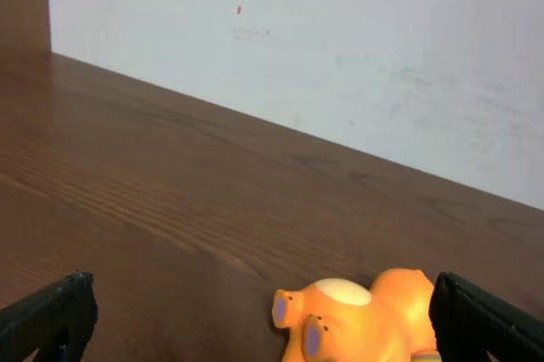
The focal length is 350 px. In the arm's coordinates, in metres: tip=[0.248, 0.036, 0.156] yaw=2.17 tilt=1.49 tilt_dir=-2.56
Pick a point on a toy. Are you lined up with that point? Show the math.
Toy: pixel (350, 323)
Spot straight below the gripper: below the image
Offset right in the image ≈ 0.083 m
Offset up in the image ≈ 0.073 m
Image right, in the arm's axes = (cos(yaw), sin(yaw)) = (cos(2.17), sin(2.17)) = (-0.564, 0.826)
Image up, in the arm's axes = (-sin(yaw), cos(yaw)) = (-0.826, -0.564)
Move = offset right × image right + offset up × image up = 0.083 × (-0.564, 0.826) + 0.073 × (-0.826, -0.564) = (-0.107, 0.027) m
New position = tip + move = (0.248, 0.036) + (-0.107, 0.027) = (0.141, 0.063) m
Length of the move = √((-0.107)² + 0.027²) = 0.110 m
Lined up (within 0.02 m)? 0.110 ≥ 0.02, so no
